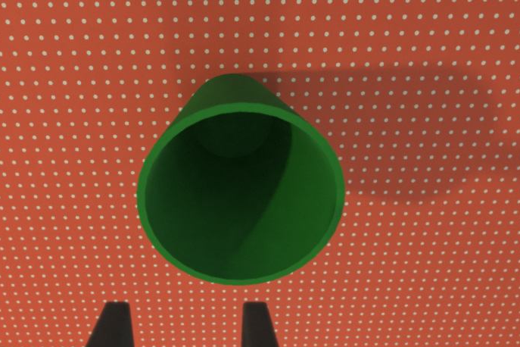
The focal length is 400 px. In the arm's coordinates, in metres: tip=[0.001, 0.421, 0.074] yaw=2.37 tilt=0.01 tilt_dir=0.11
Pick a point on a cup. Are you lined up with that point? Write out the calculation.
Cup: pixel (240, 186)
Spot straight below the gripper: (205, 123)
Gap right in the image ≈ 0.019 m
Gap up in the image ≈ -0.026 m
Image right, in the arm's axes = (cos(yaw), sin(yaw)) = (cos(2.37), sin(2.37)) = (-0.717, 0.697)
Image up, in the arm's axes = (-sin(yaw), cos(yaw)) = (-0.697, -0.717)
Move = gap right × image right + gap up × image up = 0.019 × (-0.717, 0.697) + (-0.026) × (-0.697, -0.717) = (0.004, 0.032) m
Target = tip + move = (0.001, 0.421) + (0.004, 0.032) = (0.005, 0.453) m
Distance to move = √(0.004² + 0.032²) = 0.032 m
Lined up (within 0.02 m)? 0.032 ≥ 0.02, so no
